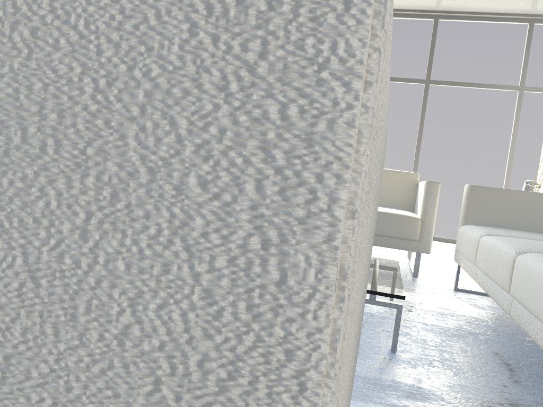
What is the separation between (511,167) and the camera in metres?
5.03

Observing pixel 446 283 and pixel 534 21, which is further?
pixel 534 21

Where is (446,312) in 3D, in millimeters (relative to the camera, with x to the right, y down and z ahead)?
(772, 482, 2071)

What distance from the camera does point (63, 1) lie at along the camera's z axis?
0.18 metres

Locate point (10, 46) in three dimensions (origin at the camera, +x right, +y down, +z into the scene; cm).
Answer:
(-10, -6, 18)

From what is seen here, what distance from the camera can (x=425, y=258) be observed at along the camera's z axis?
12.2 feet

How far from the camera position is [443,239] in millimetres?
5216

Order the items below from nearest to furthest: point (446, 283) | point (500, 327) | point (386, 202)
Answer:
point (500, 327) → point (446, 283) → point (386, 202)

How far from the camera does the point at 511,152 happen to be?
5.03 metres

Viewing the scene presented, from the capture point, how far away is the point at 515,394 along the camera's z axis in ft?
4.17

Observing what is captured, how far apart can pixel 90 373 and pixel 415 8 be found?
5.66 meters

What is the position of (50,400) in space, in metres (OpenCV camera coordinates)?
(-0.09, 0.08, 0.18)

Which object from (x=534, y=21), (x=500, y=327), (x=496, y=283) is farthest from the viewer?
(x=534, y=21)

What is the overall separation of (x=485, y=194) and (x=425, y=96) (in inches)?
117

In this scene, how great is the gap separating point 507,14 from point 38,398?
229 inches

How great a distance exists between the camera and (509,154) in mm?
5034

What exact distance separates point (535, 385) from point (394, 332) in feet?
1.35

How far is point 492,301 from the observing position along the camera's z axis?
2436mm

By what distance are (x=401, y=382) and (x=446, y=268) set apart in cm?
229

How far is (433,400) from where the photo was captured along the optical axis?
1.17m

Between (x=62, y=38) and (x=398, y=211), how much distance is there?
2.94m

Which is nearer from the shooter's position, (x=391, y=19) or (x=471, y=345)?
(x=391, y=19)

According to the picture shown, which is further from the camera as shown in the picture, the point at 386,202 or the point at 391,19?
the point at 386,202
